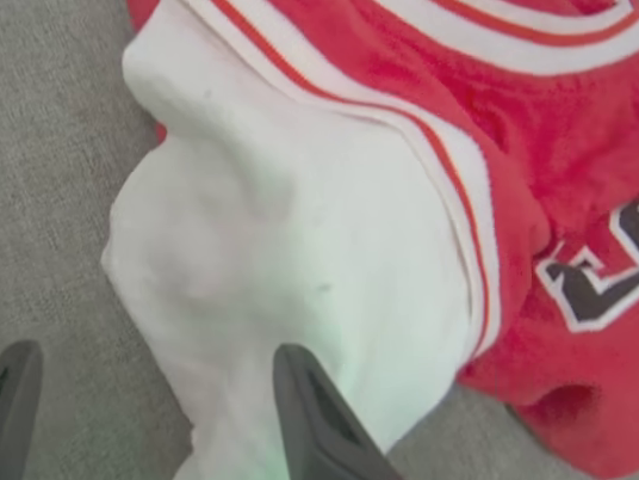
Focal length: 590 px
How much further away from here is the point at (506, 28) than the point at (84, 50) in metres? 0.025 m
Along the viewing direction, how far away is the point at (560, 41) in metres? 0.188 m
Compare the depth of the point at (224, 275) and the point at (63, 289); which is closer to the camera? the point at (224, 275)
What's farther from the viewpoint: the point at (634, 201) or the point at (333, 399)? the point at (634, 201)
